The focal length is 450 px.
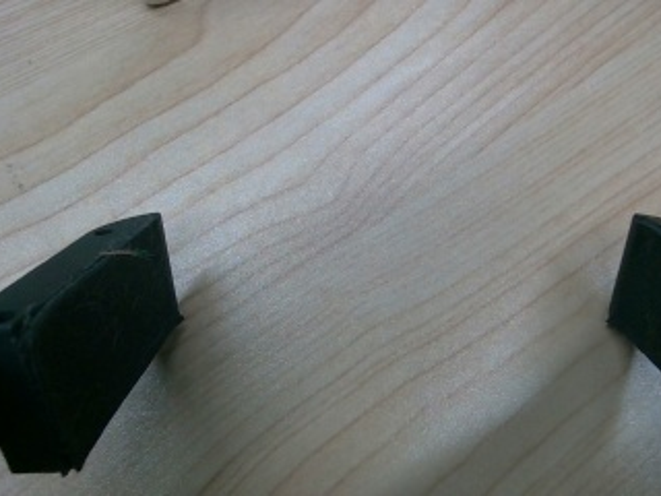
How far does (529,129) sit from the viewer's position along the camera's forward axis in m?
0.11

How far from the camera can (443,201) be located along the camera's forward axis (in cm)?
10.7

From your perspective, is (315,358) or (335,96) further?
(335,96)

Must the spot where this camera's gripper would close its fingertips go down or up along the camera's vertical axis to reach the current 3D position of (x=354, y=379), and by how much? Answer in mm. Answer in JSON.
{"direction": "down", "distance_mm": 32}

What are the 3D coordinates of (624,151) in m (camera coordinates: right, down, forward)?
(0.076, -0.025, 0.109)

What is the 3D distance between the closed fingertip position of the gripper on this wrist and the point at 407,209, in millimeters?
7

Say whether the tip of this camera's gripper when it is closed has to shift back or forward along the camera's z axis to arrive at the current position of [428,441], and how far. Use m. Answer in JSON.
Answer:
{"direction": "back", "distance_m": 0.018}

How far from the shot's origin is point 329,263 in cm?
10.3

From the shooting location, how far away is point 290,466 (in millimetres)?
89

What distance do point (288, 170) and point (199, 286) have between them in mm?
35

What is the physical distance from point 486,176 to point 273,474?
8.2cm

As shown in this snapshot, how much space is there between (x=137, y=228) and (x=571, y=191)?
0.10 metres

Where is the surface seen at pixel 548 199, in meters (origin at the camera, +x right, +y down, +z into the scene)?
(0.053, -0.012, 0.106)

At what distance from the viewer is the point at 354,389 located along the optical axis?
9.3 cm

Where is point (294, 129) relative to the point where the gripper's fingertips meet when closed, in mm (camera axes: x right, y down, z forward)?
(-22, -26, 9)

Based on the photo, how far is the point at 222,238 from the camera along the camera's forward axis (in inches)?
4.21

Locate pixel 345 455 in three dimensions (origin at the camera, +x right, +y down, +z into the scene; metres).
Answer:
(0.003, 0.041, 0.089)

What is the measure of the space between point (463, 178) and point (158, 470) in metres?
0.09

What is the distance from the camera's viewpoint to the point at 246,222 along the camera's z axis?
0.354ft

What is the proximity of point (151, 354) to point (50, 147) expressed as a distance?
7.0cm

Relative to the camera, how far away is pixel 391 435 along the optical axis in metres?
0.09

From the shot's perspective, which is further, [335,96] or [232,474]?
[335,96]

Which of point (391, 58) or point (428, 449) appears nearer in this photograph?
point (428, 449)

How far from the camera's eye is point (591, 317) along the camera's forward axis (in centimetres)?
9.5

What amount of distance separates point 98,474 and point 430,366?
0.07 m
